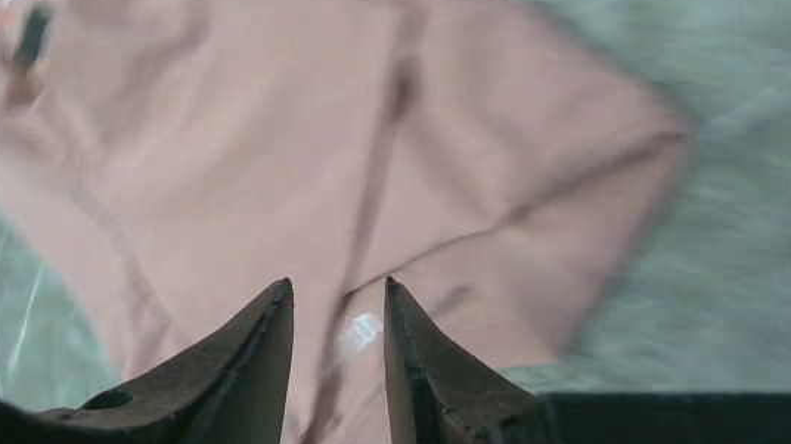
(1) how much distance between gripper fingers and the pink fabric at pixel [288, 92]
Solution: about 11.9 centimetres
